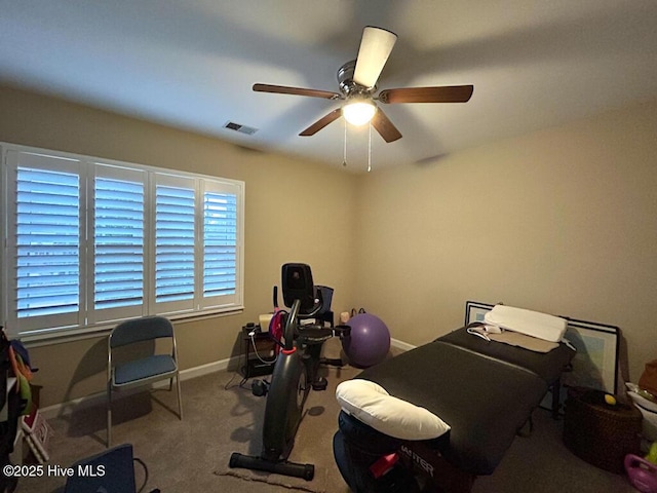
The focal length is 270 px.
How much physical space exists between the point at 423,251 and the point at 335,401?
1.99m

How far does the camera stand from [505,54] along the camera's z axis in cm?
148

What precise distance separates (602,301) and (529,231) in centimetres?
75

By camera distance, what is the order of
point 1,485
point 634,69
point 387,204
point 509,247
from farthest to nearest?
point 387,204 > point 509,247 > point 634,69 > point 1,485

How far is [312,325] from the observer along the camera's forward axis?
228 cm

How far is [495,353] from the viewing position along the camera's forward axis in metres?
1.89

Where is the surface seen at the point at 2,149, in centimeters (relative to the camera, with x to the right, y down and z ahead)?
(-229, -68, 188)

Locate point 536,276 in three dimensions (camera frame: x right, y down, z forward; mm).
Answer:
(1927, 281, 2477)

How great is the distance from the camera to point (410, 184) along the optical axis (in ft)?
11.4

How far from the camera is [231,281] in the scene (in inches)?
117

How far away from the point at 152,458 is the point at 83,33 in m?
2.51

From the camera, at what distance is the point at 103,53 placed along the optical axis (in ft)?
5.13

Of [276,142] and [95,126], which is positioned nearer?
[95,126]

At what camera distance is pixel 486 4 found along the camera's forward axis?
1.18 m

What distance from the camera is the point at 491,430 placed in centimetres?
117

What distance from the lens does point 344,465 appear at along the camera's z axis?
1271 mm

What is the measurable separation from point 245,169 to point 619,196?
3.38 meters

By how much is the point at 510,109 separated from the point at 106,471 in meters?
3.49

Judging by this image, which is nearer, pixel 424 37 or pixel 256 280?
pixel 424 37

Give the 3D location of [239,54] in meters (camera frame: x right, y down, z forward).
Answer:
(-0.51, -1.11, 1.55)

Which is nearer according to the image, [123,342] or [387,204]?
[123,342]

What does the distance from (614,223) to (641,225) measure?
5.4 inches

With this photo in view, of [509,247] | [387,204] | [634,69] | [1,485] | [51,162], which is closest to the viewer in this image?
[1,485]
